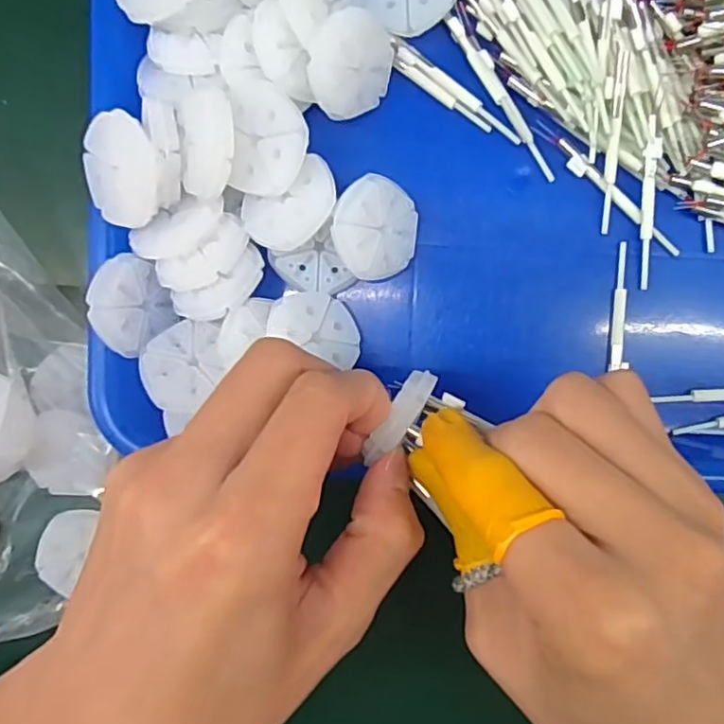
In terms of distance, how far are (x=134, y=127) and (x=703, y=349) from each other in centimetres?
23.5

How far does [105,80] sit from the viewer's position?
254mm

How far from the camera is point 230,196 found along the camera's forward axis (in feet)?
0.843

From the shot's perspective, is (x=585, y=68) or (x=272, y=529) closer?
(x=272, y=529)

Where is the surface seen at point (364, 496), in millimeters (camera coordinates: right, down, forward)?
(2, 41, 194)

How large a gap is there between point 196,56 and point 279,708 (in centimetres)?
22.8

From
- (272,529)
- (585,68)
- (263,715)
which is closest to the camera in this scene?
(272,529)

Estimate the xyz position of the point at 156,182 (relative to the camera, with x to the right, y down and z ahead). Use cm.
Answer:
(-6.8, -6.2, 23.1)

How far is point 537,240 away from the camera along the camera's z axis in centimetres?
25.9

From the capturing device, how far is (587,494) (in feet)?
0.512

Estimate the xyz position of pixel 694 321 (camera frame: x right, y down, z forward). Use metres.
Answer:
(0.143, -0.018, 0.252)

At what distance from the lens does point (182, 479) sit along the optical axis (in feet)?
0.541

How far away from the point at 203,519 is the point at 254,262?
12.2 cm

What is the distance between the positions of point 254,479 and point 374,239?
11.9 cm

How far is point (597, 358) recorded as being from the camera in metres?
0.255

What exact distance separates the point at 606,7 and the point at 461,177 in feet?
0.271

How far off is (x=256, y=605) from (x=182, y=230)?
14.7 centimetres

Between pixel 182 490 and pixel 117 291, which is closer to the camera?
pixel 182 490

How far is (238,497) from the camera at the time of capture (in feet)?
0.514

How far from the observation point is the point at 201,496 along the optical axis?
16.1 centimetres

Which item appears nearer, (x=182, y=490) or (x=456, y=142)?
(x=182, y=490)

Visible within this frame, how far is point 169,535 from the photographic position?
0.518 feet

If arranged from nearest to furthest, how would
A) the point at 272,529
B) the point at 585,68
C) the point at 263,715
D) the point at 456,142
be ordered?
the point at 272,529
the point at 263,715
the point at 585,68
the point at 456,142
